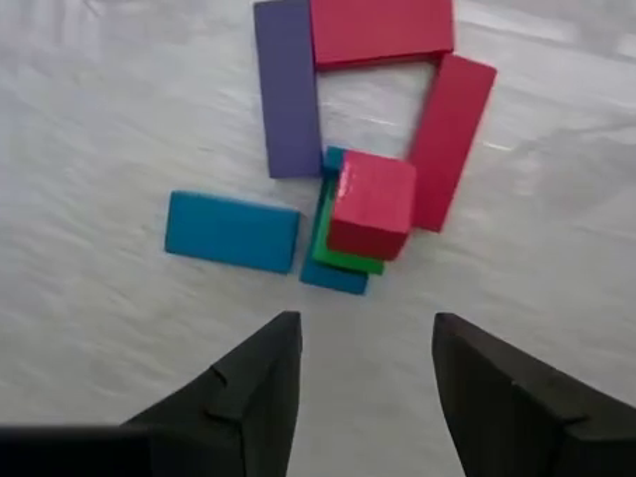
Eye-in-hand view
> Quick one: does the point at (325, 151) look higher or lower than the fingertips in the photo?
higher
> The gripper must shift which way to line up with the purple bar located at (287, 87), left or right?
left
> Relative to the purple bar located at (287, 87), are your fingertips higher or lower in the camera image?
lower
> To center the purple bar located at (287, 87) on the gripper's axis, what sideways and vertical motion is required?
3.1 cm left, 5.3 cm up
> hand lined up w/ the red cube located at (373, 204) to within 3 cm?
yes
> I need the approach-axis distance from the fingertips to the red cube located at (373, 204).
approx. 6.6 cm
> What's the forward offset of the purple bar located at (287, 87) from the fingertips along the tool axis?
approx. 11.5 cm
